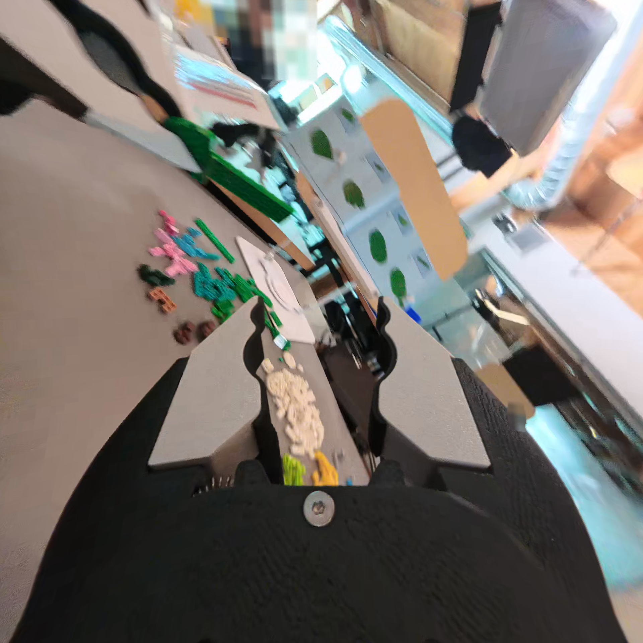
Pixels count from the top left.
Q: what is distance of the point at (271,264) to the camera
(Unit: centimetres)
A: 59.4 cm
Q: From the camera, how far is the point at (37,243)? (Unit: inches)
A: 7.3 in
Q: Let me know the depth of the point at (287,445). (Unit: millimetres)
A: 312 mm
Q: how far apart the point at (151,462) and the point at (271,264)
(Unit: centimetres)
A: 56.0 cm
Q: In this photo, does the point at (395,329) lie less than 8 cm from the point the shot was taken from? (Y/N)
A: N
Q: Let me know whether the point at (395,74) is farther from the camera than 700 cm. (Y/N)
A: N
